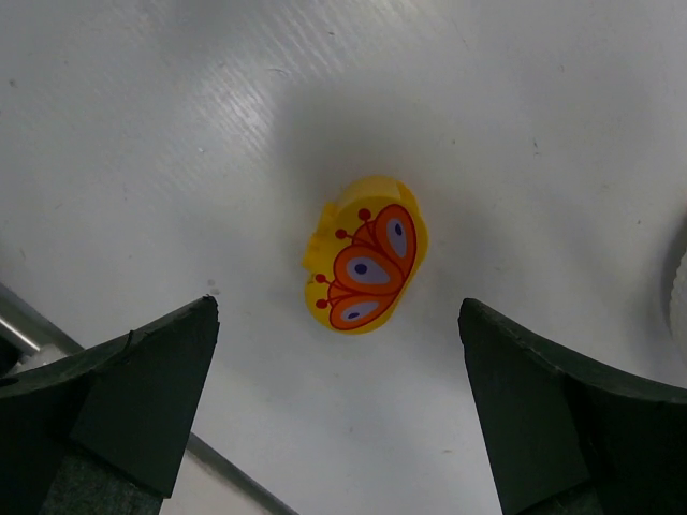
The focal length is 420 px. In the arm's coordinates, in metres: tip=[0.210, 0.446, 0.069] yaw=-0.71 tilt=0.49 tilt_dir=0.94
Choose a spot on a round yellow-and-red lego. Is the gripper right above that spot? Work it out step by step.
Round yellow-and-red lego: at (365, 259)
Going straight down, the gripper lands at: (341, 281)
Offset right in the picture ≈ 0.010 m
Offset up in the picture ≈ 0.010 m
Picture right, in the arm's axes = (cos(yaw), sin(yaw)) = (cos(-0.71), sin(-0.71)) = (0.758, -0.652)
Picture up, in the arm's axes = (-sin(yaw), cos(yaw)) = (0.652, 0.758)
Move = offset right × picture right + offset up × picture up = 0.010 × (0.758, -0.652) + 0.010 × (0.652, 0.758) = (0.014, 0.001) m
Target = tip + move = (0.210, 0.446) + (0.014, 0.001) = (0.224, 0.447) m
Length of the move = √(0.014² + 0.001²) = 0.014 m
Lined up (within 0.02 m)? 0.014 < 0.02, so yes
